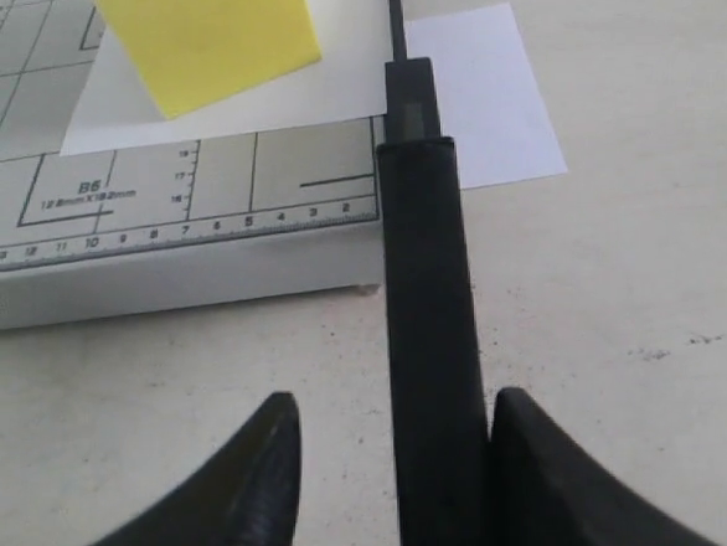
[request] Tell me the gap between the fingertips and the paper at (200, 52). Answer in cm.
[reply] 14.5 cm.
